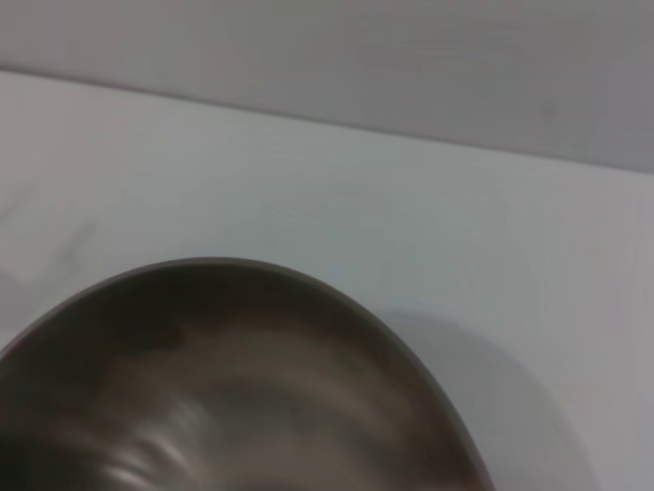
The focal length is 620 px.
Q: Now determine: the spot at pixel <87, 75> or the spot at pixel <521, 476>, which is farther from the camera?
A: The spot at pixel <87, 75>
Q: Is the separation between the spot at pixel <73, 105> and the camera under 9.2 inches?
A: No
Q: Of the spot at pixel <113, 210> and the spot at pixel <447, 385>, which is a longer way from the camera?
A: The spot at pixel <113, 210>
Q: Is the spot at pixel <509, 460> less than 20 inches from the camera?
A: Yes
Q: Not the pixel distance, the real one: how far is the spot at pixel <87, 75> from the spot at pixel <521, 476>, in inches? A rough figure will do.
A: Approx. 18 inches
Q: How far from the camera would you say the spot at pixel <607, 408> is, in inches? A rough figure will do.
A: Approx. 12 inches
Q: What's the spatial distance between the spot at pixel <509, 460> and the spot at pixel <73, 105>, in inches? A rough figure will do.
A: Approx. 17 inches
